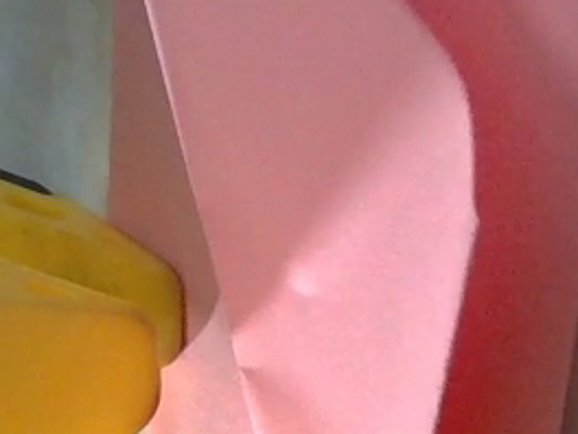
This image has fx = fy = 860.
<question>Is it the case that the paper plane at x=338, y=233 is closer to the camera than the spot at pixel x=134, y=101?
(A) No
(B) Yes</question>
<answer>(B) Yes</answer>
